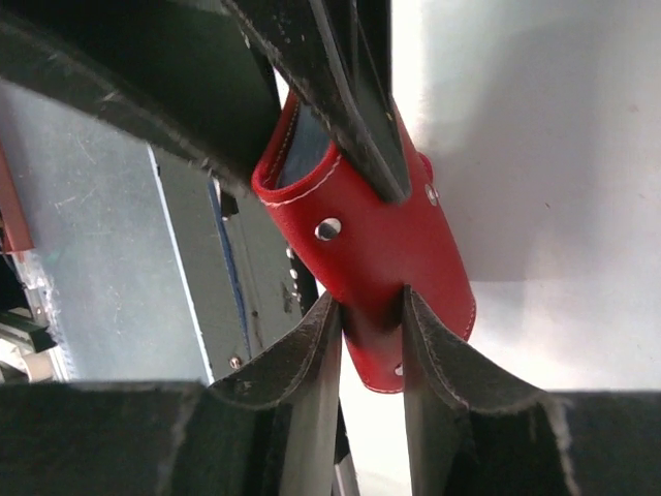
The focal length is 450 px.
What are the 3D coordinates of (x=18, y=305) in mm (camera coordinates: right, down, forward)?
(-529, 98, 812)

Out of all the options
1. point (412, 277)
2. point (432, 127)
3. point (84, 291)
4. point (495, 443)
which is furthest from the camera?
point (84, 291)

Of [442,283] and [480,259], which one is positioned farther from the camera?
[480,259]

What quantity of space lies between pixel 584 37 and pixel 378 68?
79 mm

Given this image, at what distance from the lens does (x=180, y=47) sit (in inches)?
4.47

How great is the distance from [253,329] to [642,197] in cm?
24.3

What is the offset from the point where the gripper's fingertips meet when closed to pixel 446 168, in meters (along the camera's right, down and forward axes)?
(0.036, -0.051, 0.037)

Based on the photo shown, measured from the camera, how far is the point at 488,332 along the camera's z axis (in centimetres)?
19.3

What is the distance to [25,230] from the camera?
563 mm

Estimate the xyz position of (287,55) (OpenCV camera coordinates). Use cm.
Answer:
(-0.8, -3.6, 8.5)

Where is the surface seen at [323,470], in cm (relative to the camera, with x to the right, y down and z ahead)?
(-0.1, 4.7, 9.4)

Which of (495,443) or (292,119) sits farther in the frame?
(292,119)

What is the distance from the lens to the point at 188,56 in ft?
0.378

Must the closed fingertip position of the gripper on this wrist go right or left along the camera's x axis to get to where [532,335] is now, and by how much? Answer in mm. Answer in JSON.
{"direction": "right", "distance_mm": 70}

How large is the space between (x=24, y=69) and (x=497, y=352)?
0.186 meters

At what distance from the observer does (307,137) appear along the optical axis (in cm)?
11.8

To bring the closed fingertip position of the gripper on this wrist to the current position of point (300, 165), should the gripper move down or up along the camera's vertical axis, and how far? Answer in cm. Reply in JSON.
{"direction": "up", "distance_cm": 3.8}

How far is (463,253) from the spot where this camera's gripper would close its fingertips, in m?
0.062

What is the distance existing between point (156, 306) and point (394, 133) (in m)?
0.337

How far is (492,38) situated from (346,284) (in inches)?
4.30

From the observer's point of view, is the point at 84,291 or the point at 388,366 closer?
the point at 388,366

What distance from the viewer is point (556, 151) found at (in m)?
0.154

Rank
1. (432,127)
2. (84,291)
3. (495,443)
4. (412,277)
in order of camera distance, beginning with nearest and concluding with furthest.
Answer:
(495,443), (412,277), (432,127), (84,291)

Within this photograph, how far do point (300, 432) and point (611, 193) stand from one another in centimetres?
13.8

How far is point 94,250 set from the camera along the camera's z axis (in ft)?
1.488

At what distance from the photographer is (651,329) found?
14.7cm

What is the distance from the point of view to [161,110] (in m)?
0.103
